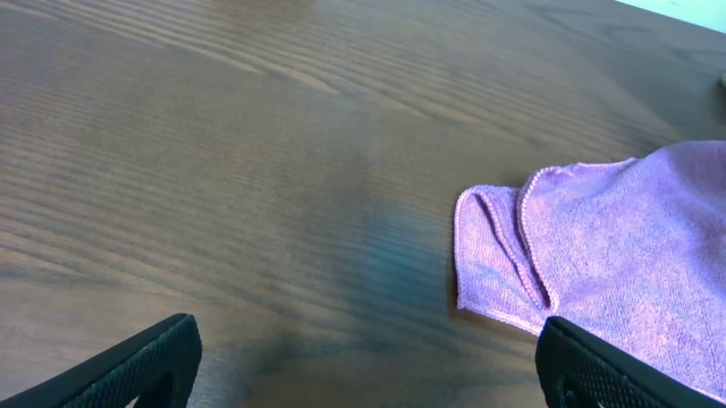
Prompt: In this wrist-cam shot, is the cloth at pixel (591, 247) on the left or the right side of the fingers?
[a] left
[b] right
Response: b

Prompt: How far away along the pointing direction is the cloth at pixel (591, 247) from the gripper fingertips?
[a] 5.7 in
[b] 16.9 in
[c] 9.9 in
Response: a

